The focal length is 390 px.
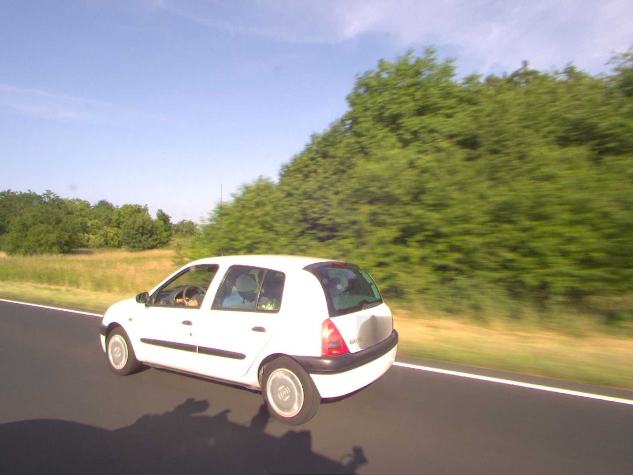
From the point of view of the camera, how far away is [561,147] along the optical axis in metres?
16.1

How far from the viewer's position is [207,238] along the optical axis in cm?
1655

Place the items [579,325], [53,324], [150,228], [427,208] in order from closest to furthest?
[53,324], [579,325], [427,208], [150,228]

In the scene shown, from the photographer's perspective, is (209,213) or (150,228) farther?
(150,228)

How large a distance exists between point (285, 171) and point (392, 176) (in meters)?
10.8

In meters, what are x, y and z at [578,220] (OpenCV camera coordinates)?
(6.21, -0.39, 9.27)

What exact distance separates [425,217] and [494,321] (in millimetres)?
3283

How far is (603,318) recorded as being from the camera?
31.4ft

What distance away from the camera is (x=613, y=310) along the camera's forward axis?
11.1 metres

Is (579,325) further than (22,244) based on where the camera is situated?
No

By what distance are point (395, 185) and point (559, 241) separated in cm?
486

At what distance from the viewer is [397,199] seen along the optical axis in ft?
40.0

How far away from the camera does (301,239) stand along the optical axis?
17612mm

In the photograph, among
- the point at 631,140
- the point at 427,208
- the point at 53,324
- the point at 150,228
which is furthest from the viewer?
the point at 150,228

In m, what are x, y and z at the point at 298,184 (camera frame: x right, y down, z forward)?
(-0.86, -2.41, 18.32)

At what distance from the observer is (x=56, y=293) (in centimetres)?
1277

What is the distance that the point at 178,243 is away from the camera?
2429 inches

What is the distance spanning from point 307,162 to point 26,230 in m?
46.5

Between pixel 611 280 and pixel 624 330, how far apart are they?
1.22 m

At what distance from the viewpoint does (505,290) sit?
11066 millimetres

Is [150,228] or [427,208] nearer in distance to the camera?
[427,208]

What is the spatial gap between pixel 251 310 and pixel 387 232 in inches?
330

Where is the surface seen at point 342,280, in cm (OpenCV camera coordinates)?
(21, 34, 321)
